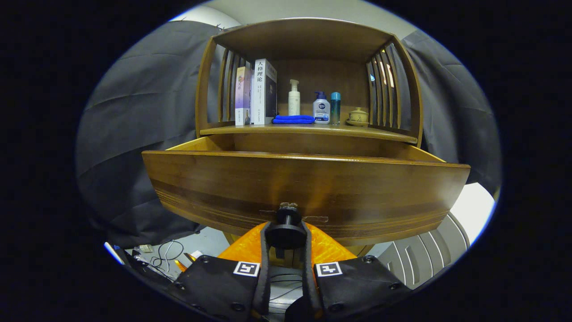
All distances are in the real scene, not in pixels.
Input: What's the spatial distance between the spot at (296, 195) and the spot at (171, 114)? Answer in a sentence.
Output: The straight-line distance between the spot at (296, 195) and the spot at (171, 114) is 925 mm.
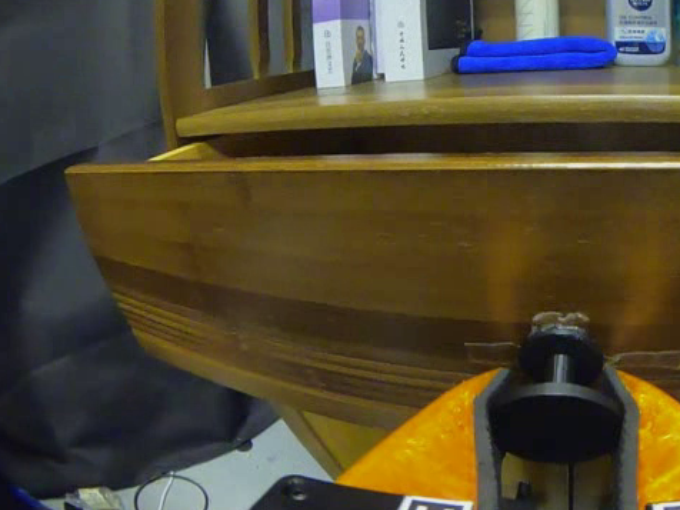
Input: What's the spatial distance between the spot at (327, 97) and the spot at (387, 32)? Answer in a sentence.
Output: The straight-line distance between the spot at (327, 97) and the spot at (387, 32) is 106 mm.
